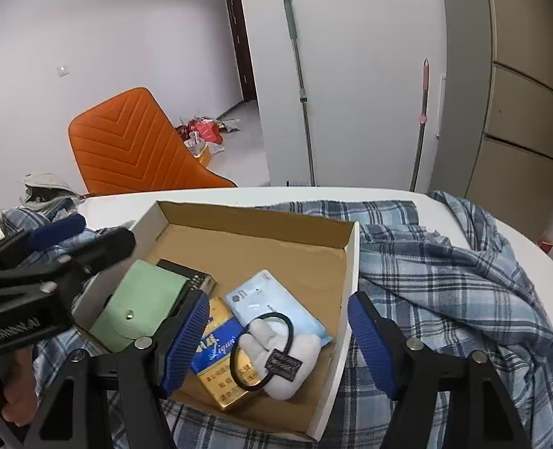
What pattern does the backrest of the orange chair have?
It has stitched lines that form a chevron-like pattern.
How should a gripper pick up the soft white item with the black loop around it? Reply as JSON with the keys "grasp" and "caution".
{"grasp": "close gently around the soft white body from above", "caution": "keep the black loop from snagging on the fingers or nearby items"}
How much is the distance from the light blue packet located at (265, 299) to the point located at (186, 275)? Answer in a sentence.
The segment joining the light blue packet located at (265, 299) and the point located at (186, 275) has a length of 8.5cm.
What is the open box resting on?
It rests on a rumpled cloth spread over a white table.
